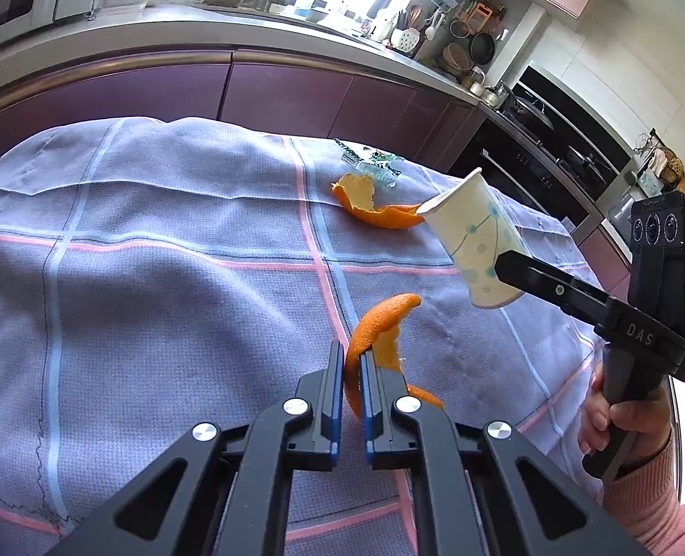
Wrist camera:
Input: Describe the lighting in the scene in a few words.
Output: Bright daylight from the window
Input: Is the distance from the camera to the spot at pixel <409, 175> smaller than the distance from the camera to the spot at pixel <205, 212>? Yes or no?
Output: no
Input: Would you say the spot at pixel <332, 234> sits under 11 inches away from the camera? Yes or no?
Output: yes
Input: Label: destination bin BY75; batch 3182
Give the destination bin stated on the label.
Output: The destination bin is BY75.
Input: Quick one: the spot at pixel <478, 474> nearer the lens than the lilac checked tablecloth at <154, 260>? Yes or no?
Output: yes
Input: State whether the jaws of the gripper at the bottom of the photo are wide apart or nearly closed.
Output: The jaws are nearly closed, with a piece of orange peel between them.
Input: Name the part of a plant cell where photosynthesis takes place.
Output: The chloroplast
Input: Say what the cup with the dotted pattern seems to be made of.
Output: It seems to be made of paper.
